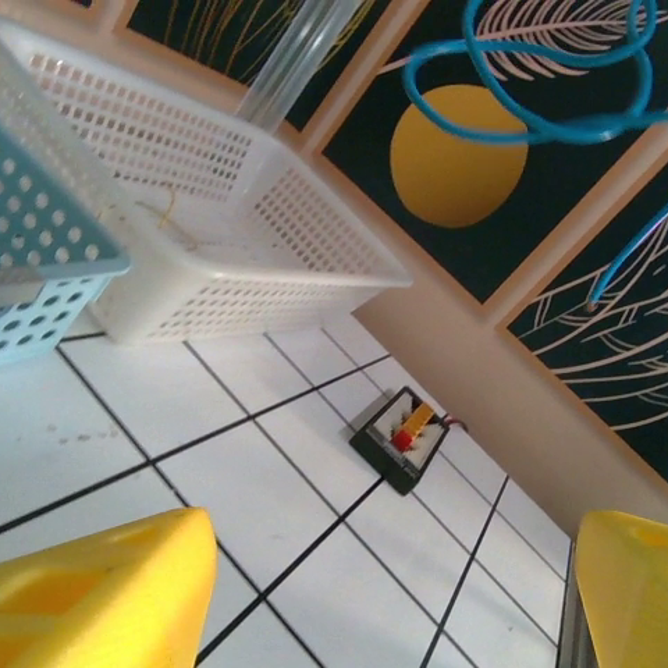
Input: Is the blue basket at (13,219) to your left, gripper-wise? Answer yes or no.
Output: yes
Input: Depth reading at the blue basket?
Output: 32.3 cm
